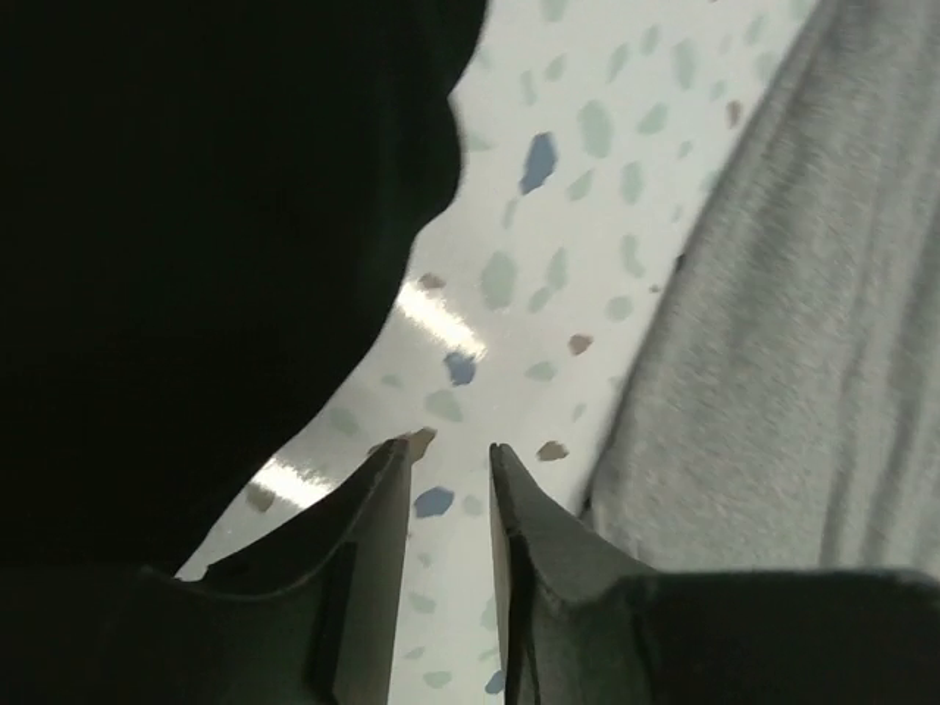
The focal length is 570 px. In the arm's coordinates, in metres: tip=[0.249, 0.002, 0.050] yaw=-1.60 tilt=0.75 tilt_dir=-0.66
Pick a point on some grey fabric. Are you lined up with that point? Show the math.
Grey fabric: at (774, 436)
Where the gripper would land if lowered vertically: (384, 400)
Error right in the picture ≈ 0.212 m
Error up in the picture ≈ -0.054 m
Picture right, in the arm's axes = (cos(yaw), sin(yaw)) = (cos(-1.60), sin(-1.60)) = (-0.029, -1.000)
Picture up, in the arm's axes = (-sin(yaw), cos(yaw)) = (1.000, -0.029)
Move = error right × picture right + error up × picture up = 0.212 × (-0.029, -1.000) + (-0.054) × (1.000, -0.029) = (-0.060, -0.210) m
Goal = tip + move = (0.249, 0.002) + (-0.060, -0.210) = (0.189, -0.208) m
Distance to move = √((-0.060)² + (-0.210)²) = 0.218 m
Lined up (within 0.02 m)? 0.218 ≥ 0.02, so no
